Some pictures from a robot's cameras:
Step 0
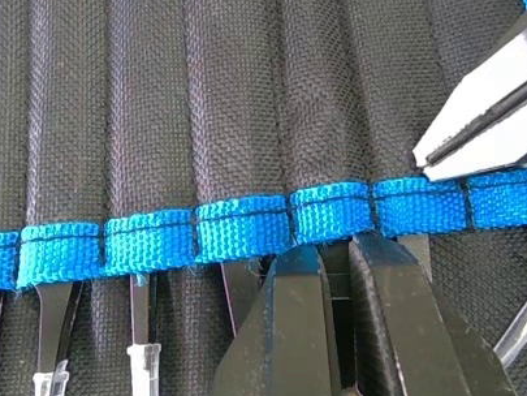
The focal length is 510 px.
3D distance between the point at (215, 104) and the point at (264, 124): 1.1 centimetres.
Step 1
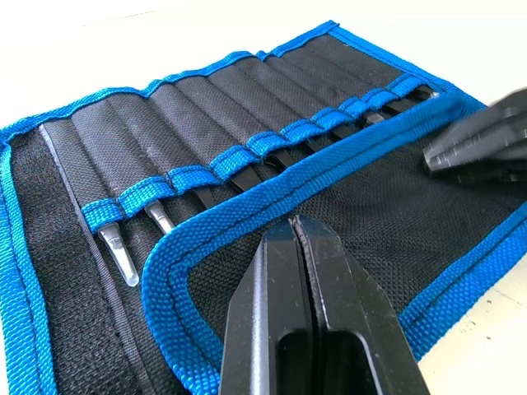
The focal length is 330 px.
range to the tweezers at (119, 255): 9.3 centimetres.
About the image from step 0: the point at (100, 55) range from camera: 11.8 centimetres.
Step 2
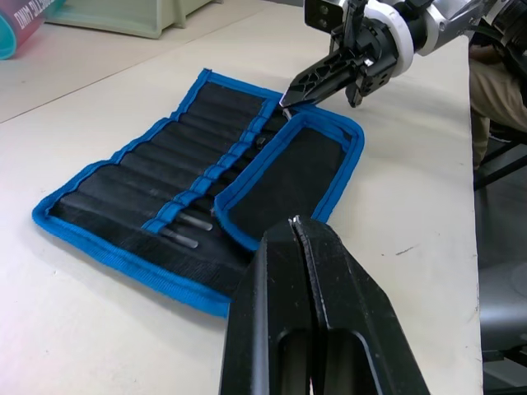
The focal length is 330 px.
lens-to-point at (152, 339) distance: 14.7 centimetres.
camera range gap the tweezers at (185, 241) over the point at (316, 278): 12.3 centimetres.
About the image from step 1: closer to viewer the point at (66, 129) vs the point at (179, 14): The point at (66, 129).
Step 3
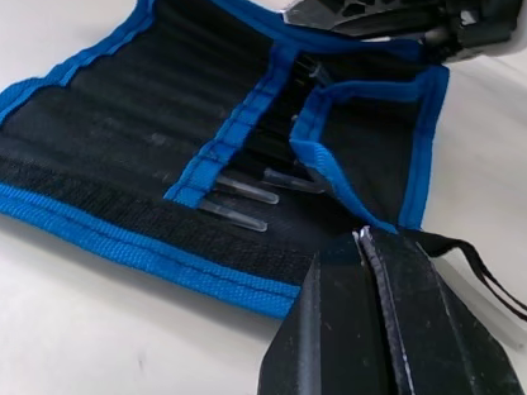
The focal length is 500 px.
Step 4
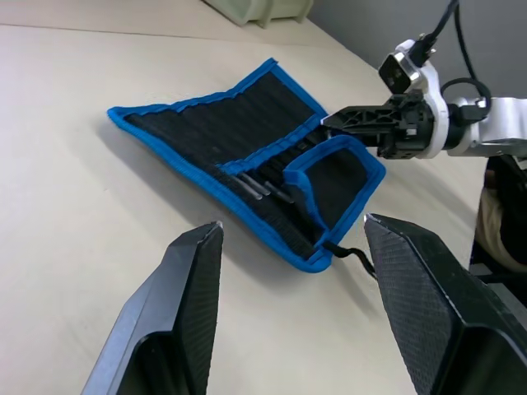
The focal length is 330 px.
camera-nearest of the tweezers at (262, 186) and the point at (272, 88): The tweezers at (262, 186).
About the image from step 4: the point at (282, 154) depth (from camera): 26.9 centimetres.
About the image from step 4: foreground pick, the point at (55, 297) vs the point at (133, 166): The point at (55, 297).
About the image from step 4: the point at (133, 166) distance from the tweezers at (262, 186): 8.4 centimetres.
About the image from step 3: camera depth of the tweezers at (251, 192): 18.3 centimetres.
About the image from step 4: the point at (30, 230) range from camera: 14.0 centimetres.
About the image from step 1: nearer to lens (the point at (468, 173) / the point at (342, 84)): The point at (468, 173).
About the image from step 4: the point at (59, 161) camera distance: 17.0 centimetres.
